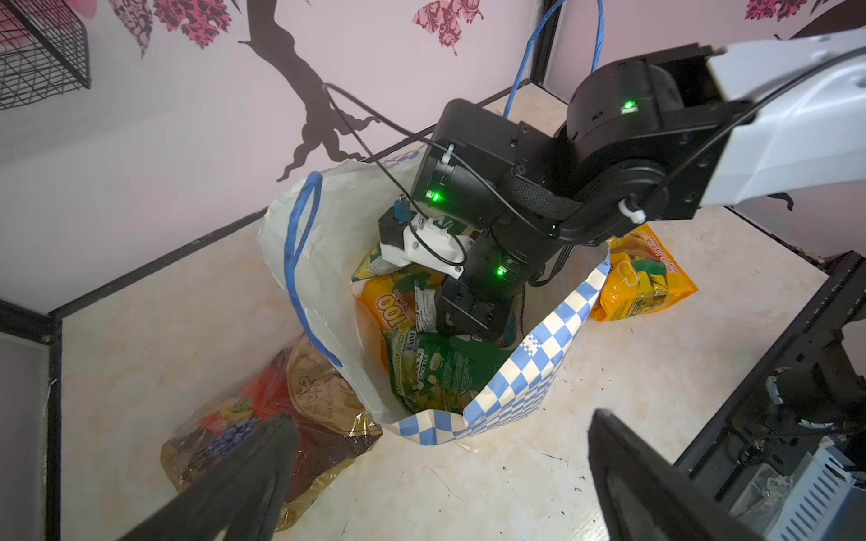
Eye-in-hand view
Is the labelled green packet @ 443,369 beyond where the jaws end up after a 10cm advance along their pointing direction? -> Yes.
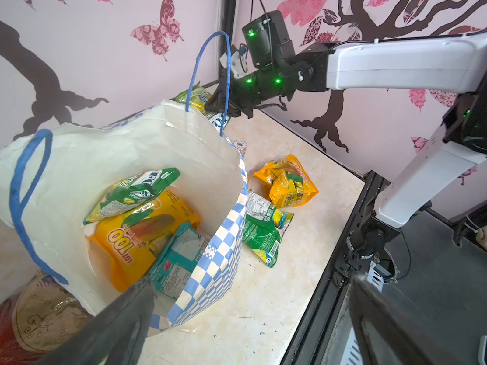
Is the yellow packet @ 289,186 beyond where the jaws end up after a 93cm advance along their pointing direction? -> No.
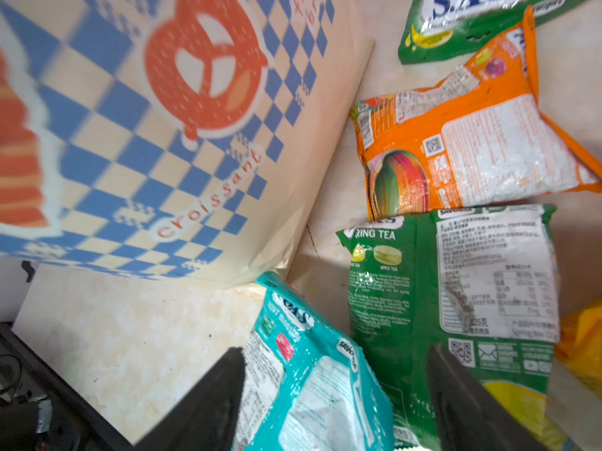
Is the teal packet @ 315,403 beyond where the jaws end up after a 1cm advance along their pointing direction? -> Yes.
